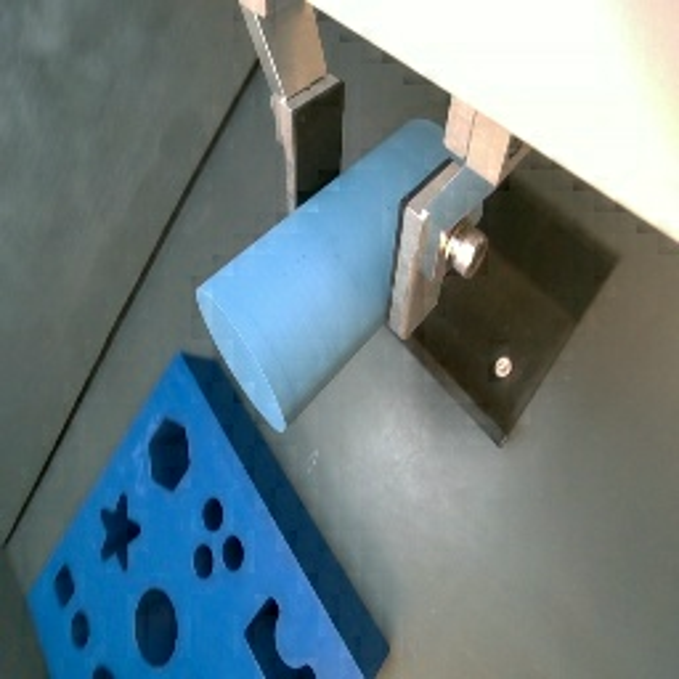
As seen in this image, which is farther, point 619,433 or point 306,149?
point 619,433

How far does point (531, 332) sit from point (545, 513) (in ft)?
0.289

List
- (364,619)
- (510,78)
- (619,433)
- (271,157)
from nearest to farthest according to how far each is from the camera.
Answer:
(510,78)
(619,433)
(364,619)
(271,157)

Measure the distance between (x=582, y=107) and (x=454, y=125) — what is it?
0.048 metres

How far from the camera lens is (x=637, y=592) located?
24.4 centimetres

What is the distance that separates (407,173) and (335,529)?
22.8 cm

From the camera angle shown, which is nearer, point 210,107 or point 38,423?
point 210,107

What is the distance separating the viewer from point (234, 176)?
392 mm

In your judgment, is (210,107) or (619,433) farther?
(210,107)

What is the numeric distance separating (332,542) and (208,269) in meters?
0.218

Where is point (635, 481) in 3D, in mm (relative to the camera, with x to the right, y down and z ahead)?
(184, 63, 250)

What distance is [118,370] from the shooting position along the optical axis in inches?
16.70

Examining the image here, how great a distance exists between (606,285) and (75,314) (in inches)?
17.96

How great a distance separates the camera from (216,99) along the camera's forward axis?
389 millimetres

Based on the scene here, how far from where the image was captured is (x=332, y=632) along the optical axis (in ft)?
0.856

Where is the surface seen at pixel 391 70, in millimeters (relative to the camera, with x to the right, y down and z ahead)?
(49, -169, 341)

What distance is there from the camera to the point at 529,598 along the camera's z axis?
0.265 m

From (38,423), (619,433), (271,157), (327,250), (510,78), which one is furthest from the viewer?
(38,423)

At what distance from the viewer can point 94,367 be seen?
17.02 inches

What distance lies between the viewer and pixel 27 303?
0.396 m

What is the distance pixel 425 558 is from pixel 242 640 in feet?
0.439

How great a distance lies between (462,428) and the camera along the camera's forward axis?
291mm

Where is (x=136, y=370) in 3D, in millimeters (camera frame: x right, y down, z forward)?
(-195, 21, 415)
